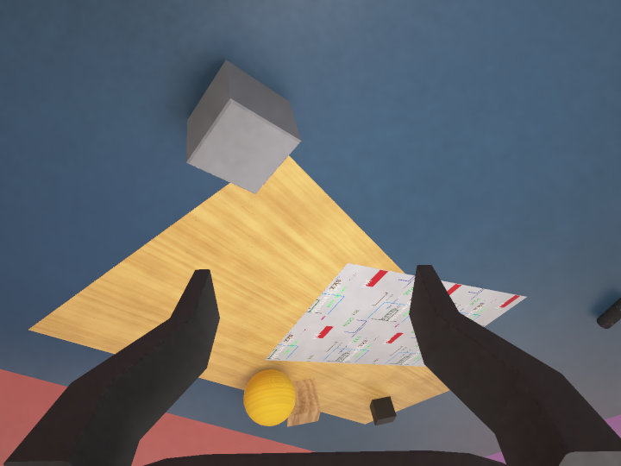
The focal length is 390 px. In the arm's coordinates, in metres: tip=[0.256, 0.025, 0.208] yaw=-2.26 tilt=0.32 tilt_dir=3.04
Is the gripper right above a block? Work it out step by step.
Block: pixel (241, 129)
Spot straight below the gripper: (264, 83)
Gap right in the image ≈ -0.017 m
Gap up in the image ≈ 0.000 m
Image right, in the arm's axes = (cos(yaw), sin(yaw)) = (cos(-2.26), sin(-2.26)) = (-0.636, -0.772)
Image up, in the arm's axes = (-sin(yaw), cos(yaw)) = (0.772, -0.636)
Move = gap right · image right + gap up · image up = -0.017 · (-0.636, -0.772) + 0.000 · (0.772, -0.636) = (0.011, 0.013) m
Target = tip + move = (0.256, 0.025) + (0.011, 0.013) = (0.267, 0.038) m
Distance to move = √(0.011² + 0.013²) = 0.017 m
Lined up (within 0.02 m)? 0.017 < 0.02, so yes
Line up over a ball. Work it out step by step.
Ball: pixel (269, 397)
Spot straight below the gripper: (264, 83)
Gap right in the image ≈ -0.041 m
Gap up in the image ≈ -0.384 m
Image right, in the arm's axes = (cos(yaw), sin(yaw)) = (cos(-2.26), sin(-2.26)) = (-0.636, -0.772)
Image up, in the arm's axes = (-sin(yaw), cos(yaw)) = (0.772, -0.636)
Move = gap right · image right + gap up · image up = -0.041 · (-0.636, -0.772) + (-0.384) · (0.772, -0.636) = (-0.270, 0.276) m
Target = tip + move = (0.256, 0.025) + (-0.270, 0.276) = (-0.014, 0.301) m
Distance to move = √((-0.270)² + 0.276²) = 0.386 m
Lined up already (within 0.02 m)? 0.386 ≥ 0.02, so no
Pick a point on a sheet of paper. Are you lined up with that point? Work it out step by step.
Sheet of paper: pixel (375, 318)
Spot straight below the gripper: (264, 83)
Gap right in the image ≈ 0.105 m
Gap up in the image ≈ -0.321 m
Image right, in the arm's axes = (cos(yaw), sin(yaw)) = (cos(-2.26), sin(-2.26)) = (-0.636, -0.772)
Image up, in the arm's axes = (-sin(yaw), cos(yaw)) = (0.772, -0.636)
Move = gap right · image right + gap up · image up = 0.105 · (-0.636, -0.772) + (-0.321) · (0.772, -0.636) = (-0.315, 0.123) m
Target = tip + move = (0.256, 0.025) + (-0.315, 0.123) = (-0.059, 0.148) m
Distance to move = √((-0.315)² + 0.123²) = 0.338 m
Lined up (within 0.02 m)? 0.338 ≥ 0.02, so no
